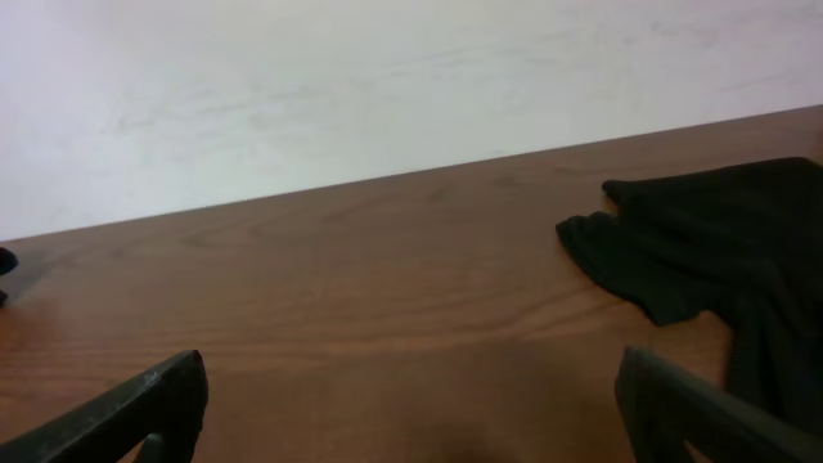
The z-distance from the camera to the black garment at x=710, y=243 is 12.7 inches.
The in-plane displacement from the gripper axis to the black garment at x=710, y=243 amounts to 9.2 inches right and 2.8 inches down.
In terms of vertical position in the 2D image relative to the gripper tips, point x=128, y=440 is further down.
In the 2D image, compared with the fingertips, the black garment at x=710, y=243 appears higher.
